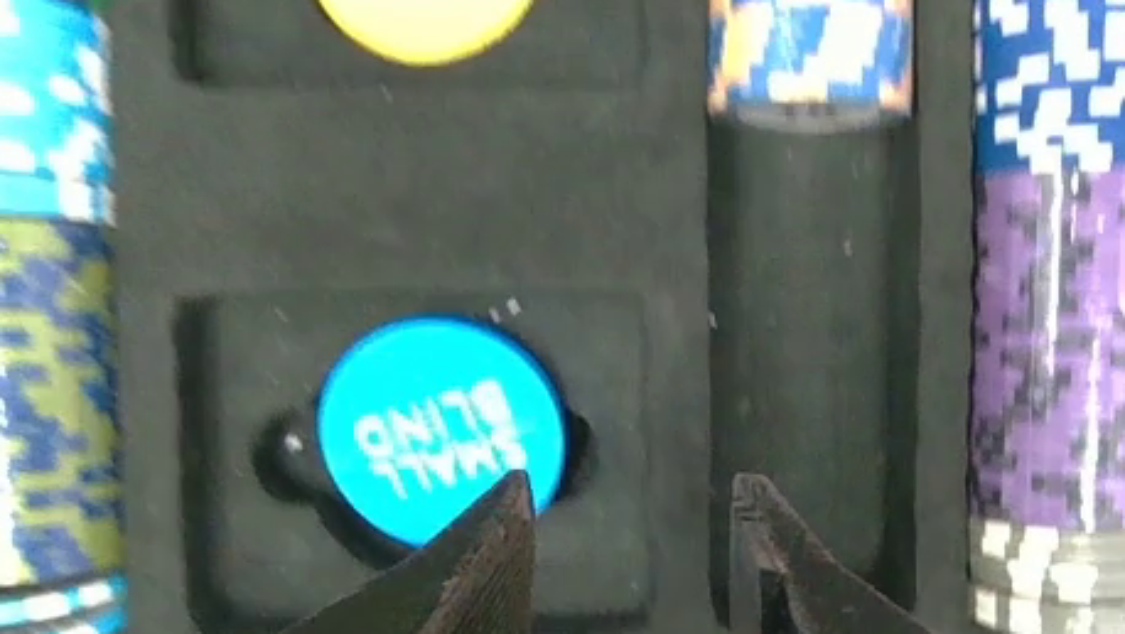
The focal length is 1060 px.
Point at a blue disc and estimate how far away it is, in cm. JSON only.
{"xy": [438, 396], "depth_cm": 21.3}
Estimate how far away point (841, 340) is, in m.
0.230
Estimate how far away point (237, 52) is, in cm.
21.1
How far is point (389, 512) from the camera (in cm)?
21.9
